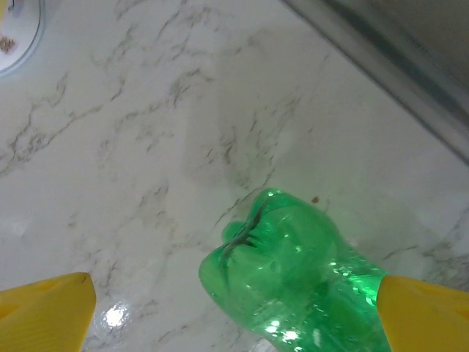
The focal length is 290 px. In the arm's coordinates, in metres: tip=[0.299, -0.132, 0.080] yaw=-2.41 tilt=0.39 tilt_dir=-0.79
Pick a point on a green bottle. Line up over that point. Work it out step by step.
Green bottle: pixel (293, 287)
Spot straight below the gripper: (237, 275)
Gap right in the image: about 0.021 m
Gap up in the image: about -0.005 m
Image right, in the arm's axes = (cos(yaw), sin(yaw)) = (cos(-2.41), sin(-2.41)) = (-0.744, -0.668)
Image up, in the arm's axes = (-sin(yaw), cos(yaw)) = (0.668, -0.744)
Move = gap right * image right + gap up * image up = 0.021 * (-0.744, -0.668) + (-0.005) * (0.668, -0.744) = (-0.019, -0.010) m
Goal = tip + move = (0.299, -0.132) + (-0.019, -0.010) = (0.280, -0.142) m
Length of the move = sqrt((-0.019)^2 + (-0.010)^2) = 0.021 m
Lined up before the move (within 0.02 m)? 0.021 >= 0.02, so no
